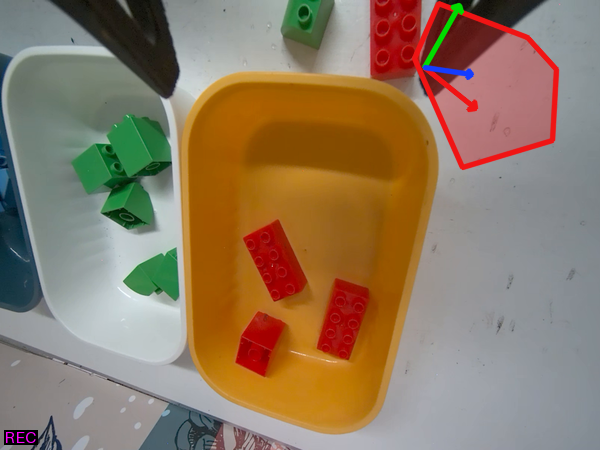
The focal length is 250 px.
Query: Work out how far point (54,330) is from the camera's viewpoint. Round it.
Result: 37 centimetres.
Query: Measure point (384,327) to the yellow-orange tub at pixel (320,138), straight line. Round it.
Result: 15 centimetres.
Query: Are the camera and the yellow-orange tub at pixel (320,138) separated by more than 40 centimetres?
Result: No.
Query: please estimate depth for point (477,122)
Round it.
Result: 18 centimetres.
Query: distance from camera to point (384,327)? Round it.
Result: 19 centimetres.
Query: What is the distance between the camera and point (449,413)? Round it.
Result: 24 centimetres.
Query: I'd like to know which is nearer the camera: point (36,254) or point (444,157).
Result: Point (444,157).
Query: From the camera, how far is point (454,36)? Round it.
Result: 8 centimetres.
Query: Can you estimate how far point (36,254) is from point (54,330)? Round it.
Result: 21 centimetres.
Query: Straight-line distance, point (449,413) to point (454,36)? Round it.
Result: 30 centimetres.
